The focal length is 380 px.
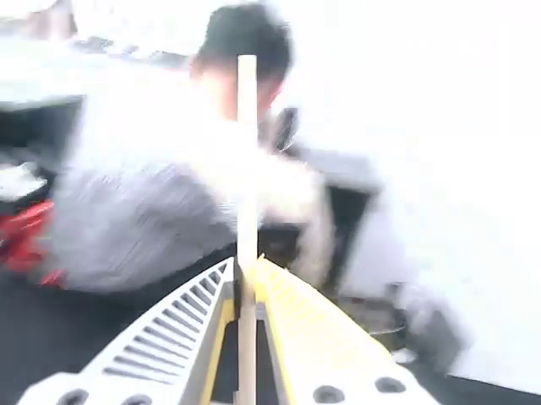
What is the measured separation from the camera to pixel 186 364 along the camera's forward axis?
0.266 ft

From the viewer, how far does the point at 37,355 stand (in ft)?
1.49

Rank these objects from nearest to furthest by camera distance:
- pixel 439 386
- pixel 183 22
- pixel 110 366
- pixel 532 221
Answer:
pixel 110 366
pixel 439 386
pixel 532 221
pixel 183 22

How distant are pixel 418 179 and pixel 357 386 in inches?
48.89

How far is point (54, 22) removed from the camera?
179.9 cm

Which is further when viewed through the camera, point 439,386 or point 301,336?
point 439,386

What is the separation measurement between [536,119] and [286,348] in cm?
107.3

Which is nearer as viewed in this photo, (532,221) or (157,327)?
(157,327)

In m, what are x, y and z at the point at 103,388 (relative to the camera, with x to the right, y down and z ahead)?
(-0.028, 0.034, 0.069)

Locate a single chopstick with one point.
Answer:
(252,166)

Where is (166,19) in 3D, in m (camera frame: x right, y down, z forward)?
(-0.443, -0.835, 1.812)

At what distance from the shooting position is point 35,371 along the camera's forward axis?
1.416ft

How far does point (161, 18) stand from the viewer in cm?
181.7

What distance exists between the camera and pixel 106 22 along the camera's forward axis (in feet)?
6.10

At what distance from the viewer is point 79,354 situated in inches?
18.28

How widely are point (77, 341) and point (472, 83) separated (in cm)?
110.8

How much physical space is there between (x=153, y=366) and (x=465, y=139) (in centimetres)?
117.8

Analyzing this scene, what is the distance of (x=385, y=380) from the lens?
75mm
